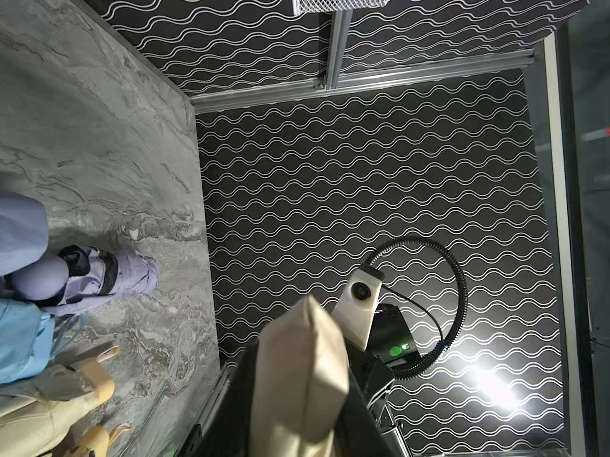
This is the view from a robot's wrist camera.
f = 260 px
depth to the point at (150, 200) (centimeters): 47.1
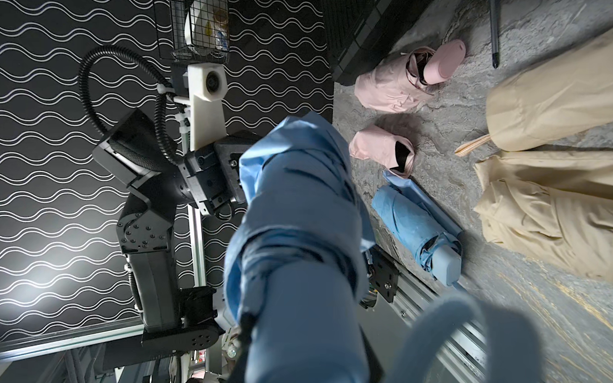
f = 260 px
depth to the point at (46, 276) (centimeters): 64.2
